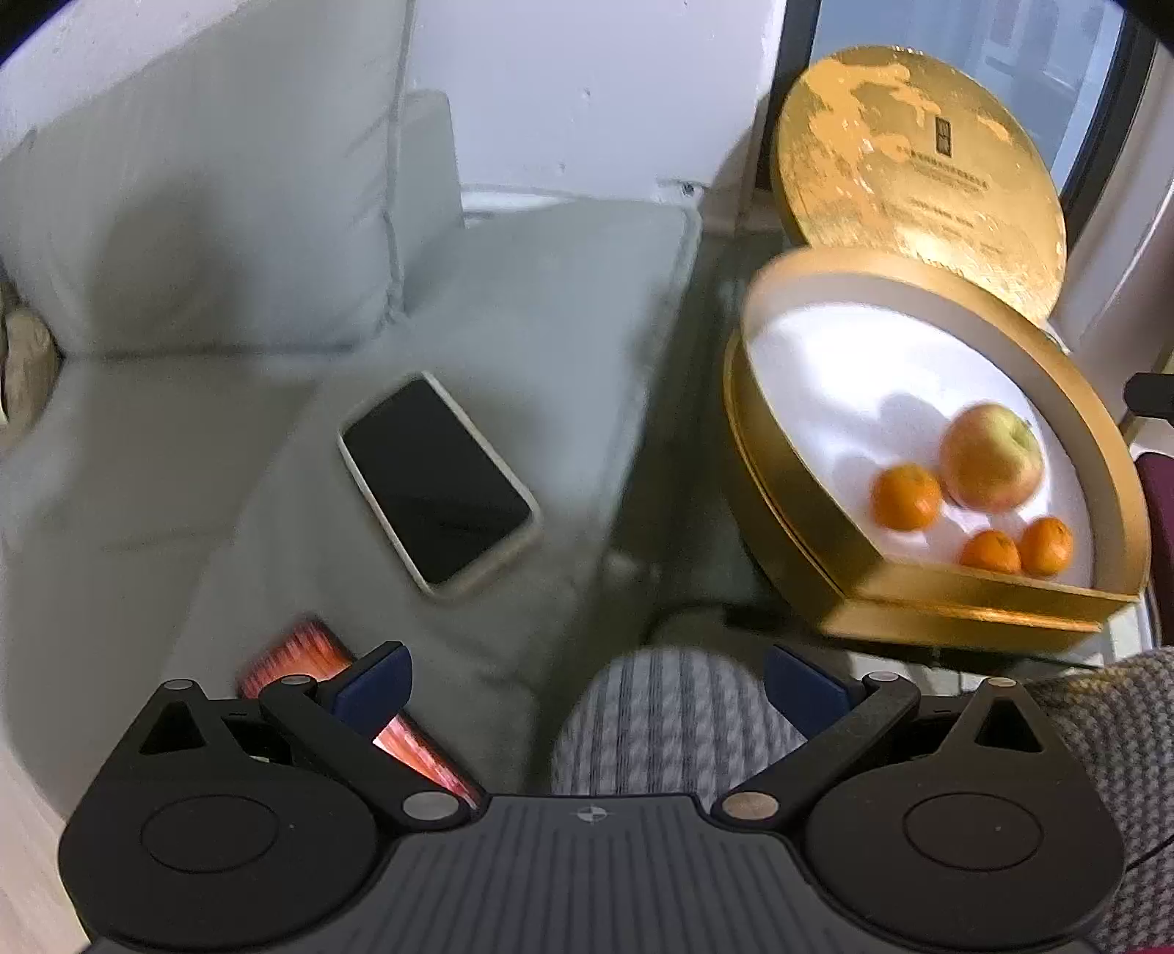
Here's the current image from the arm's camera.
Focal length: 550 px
the pale case width across: 3.3 inches
est. distance the grey sofa cushion located at (184, 456) to the pale case located at (439, 485): 13.1 inches
closest to lens, the grey sofa cushion or the pale case: the pale case
